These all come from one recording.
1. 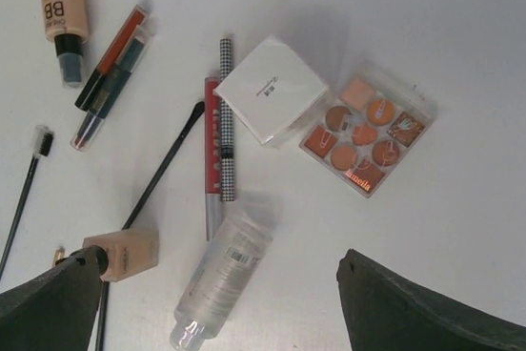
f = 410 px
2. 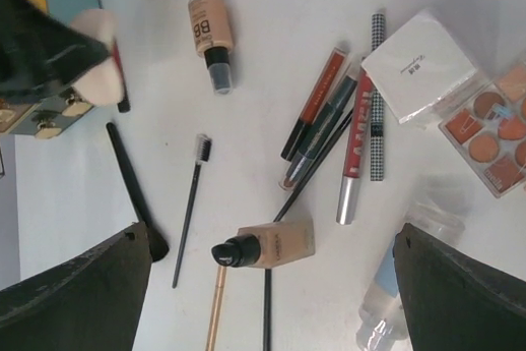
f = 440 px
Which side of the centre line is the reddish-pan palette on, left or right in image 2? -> Right
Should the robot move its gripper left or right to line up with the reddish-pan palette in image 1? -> Right
